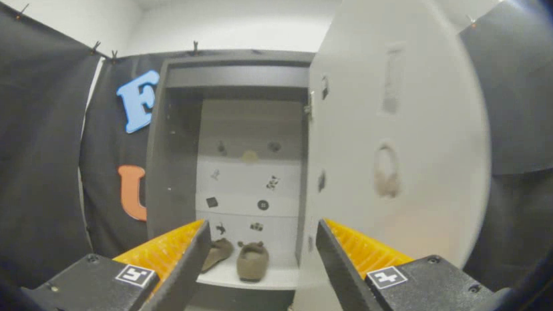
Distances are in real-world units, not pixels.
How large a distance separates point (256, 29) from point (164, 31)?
76.3 centimetres

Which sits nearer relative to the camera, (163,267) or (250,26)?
(163,267)

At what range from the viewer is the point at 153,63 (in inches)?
39.69

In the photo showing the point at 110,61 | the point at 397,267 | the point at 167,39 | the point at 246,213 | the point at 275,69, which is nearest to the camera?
the point at 397,267

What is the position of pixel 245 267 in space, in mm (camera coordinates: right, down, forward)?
(-75, 334, 490)

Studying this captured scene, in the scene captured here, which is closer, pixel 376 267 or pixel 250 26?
pixel 376 267

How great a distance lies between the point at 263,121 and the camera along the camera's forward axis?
73.9cm

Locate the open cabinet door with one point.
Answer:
(397,163)

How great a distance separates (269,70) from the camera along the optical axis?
1.498ft

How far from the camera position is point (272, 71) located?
456mm

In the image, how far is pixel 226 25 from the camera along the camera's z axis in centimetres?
129.6

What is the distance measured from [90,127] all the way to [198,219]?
0.891 m

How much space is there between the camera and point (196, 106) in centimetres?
67.0

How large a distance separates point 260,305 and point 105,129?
118.8cm

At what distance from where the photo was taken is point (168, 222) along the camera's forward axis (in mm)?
496

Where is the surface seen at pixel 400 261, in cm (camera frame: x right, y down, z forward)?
(6.2, 6.1, 8.3)

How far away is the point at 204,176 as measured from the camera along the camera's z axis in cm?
71.1

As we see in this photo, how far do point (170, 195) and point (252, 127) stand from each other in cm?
37.2
